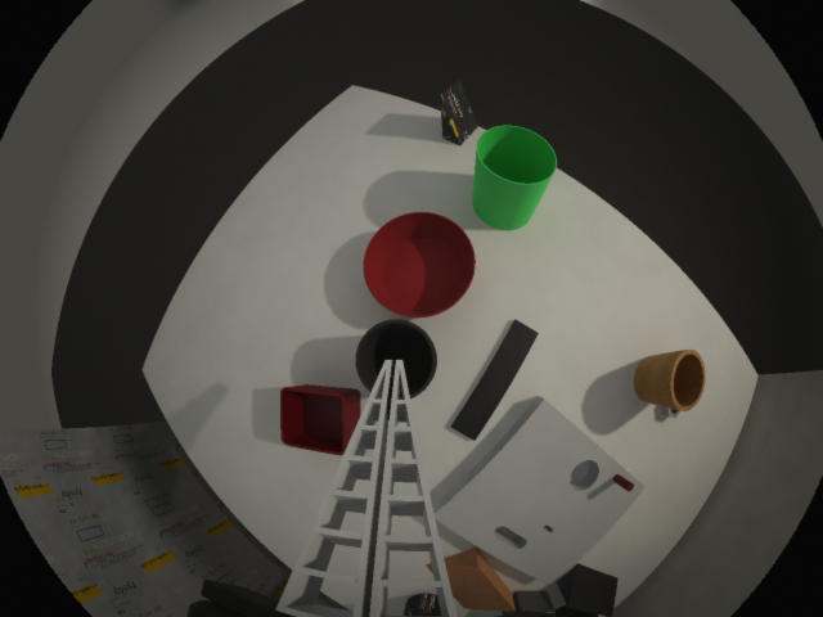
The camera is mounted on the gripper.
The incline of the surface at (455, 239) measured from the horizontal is 73°.
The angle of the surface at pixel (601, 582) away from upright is 36°.
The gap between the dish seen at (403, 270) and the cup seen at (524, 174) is 1.4 inches.
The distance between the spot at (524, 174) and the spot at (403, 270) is 6.7 inches.
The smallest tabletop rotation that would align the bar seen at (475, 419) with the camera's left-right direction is 58°.
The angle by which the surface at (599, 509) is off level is 0°.
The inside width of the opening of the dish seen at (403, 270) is 3.8 inches.
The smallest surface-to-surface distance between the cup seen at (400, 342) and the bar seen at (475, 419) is 1.7 inches.
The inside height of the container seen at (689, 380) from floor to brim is 2.2 inches.
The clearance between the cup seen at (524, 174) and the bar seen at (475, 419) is 3.7 inches.
